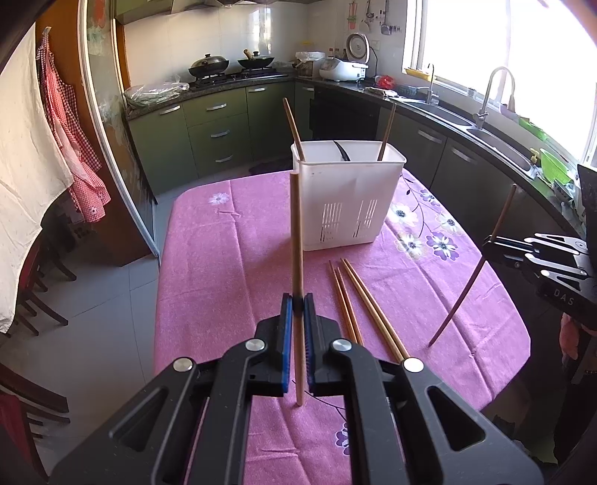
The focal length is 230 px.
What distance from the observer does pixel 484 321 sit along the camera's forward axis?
26.4 cm

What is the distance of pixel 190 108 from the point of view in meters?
1.27

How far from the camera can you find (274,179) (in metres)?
0.51

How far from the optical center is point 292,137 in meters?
1.86

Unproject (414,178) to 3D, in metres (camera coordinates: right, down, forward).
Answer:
(0.313, -0.175, 0.533)

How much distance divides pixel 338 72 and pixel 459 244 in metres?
1.41

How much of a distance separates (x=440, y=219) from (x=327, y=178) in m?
0.32

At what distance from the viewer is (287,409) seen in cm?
21.0

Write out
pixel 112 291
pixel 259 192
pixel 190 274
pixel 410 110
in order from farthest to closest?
pixel 112 291 → pixel 410 110 → pixel 259 192 → pixel 190 274

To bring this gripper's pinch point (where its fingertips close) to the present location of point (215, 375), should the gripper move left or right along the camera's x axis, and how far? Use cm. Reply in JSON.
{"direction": "left", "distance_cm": 2.8}

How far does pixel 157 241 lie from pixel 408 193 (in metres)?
1.49

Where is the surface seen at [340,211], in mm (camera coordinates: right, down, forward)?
(61, -45, 307)

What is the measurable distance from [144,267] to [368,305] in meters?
1.39

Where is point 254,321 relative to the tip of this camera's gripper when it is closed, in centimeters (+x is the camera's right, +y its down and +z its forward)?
(-5.4, 6.5, 15.5)

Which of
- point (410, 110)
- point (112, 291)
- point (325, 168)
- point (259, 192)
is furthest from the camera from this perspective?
point (112, 291)

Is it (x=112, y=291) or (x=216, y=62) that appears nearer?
(x=112, y=291)

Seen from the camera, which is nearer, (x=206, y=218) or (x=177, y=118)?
(x=206, y=218)

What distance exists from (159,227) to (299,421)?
1.63m

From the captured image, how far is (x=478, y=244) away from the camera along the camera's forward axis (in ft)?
2.54

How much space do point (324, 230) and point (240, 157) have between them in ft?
5.48

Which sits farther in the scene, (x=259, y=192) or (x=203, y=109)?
(x=203, y=109)

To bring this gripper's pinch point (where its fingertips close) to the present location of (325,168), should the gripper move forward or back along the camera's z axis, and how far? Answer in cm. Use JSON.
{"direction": "forward", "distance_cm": 12.0}

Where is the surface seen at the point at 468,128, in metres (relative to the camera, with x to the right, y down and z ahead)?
(0.827, -0.555, 0.759)

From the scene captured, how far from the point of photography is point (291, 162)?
6.373 ft

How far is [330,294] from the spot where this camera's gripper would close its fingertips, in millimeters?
192

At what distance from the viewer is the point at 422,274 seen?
1.090 ft

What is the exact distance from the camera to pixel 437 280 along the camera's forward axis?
0.32 metres
